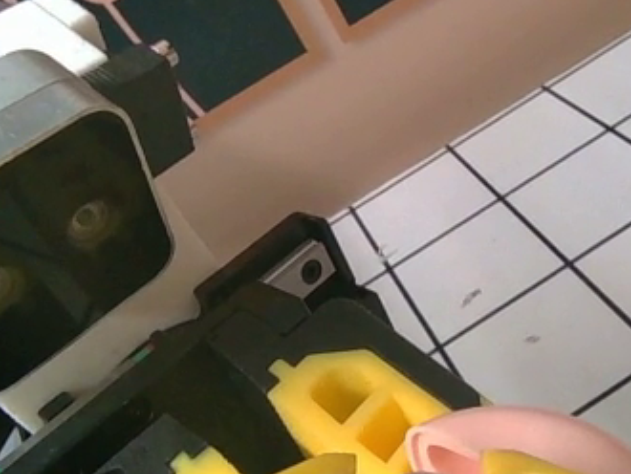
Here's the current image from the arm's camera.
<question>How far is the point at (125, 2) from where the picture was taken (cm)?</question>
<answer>About 61 cm from the camera.</answer>
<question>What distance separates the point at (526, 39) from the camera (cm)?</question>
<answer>Its depth is about 70 cm.</answer>
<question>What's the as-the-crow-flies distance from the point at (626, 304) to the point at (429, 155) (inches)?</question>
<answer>Just about 11 in.</answer>
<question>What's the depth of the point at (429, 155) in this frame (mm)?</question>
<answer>The point at (429, 155) sits about 657 mm away.</answer>
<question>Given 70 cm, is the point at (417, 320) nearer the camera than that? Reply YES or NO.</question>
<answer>YES.</answer>
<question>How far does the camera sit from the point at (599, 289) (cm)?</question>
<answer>45 cm or so.</answer>
